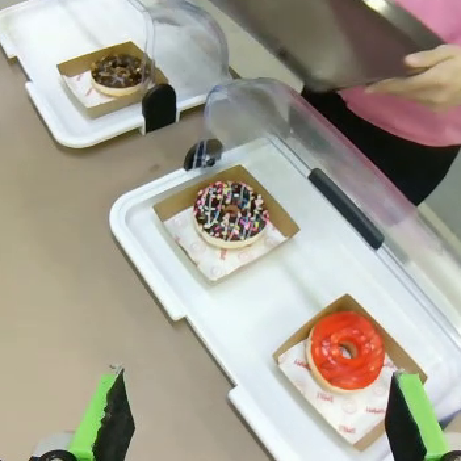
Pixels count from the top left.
1. Someone named the side of the red-glazed donut at pixel (340, 334) that the rainbow-sprinkled chocolate donut at pixel (229, 210) is on and got it right. Which side did they name, right or left?
1. right
2. left
2
2. If x increases rightward in the image, is the image x of the rainbow-sprinkled chocolate donut at pixel (229, 210) minus the image x of the red-glazed donut at pixel (340, 334) negative or positive?
1. negative
2. positive
1
3. If the photo were flipped upside down, which of the red-glazed donut at pixel (340, 334) or the rainbow-sprinkled chocolate donut at pixel (229, 210) would end up nearer the bottom edge?
1. the rainbow-sprinkled chocolate donut
2. the red-glazed donut
1
4. If the image is read out row by row starting from the top, is the red-glazed donut at pixel (340, 334) reached after the rainbow-sprinkled chocolate donut at pixel (229, 210)?
1. yes
2. no
1
